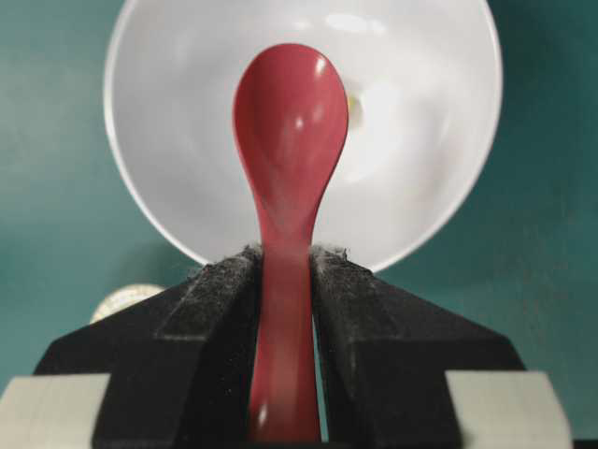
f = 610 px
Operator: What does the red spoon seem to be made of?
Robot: It seems to be made of smooth, shiny plastic.
Operator: How far does the surface at (81, 82) lie from the point of view of this shot?
Robot: roughly 32.0 cm
Operator: How far away from the viewer does the large round white bowl located at (420, 187) sit?
Robot: roughly 24.5 cm
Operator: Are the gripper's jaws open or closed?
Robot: The jaws are closed around the handle of a spoon.
Operator: Estimate the camera's range to the surface at (393, 223).
Robot: roughly 24.0 cm
Operator: Please report the distance between the lens and the surface at (551, 34).
Robot: roughly 27.5 cm
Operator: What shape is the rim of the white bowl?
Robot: Round
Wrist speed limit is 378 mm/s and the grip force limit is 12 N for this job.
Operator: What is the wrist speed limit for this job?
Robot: The wrist speed limit is 378 mm/s.
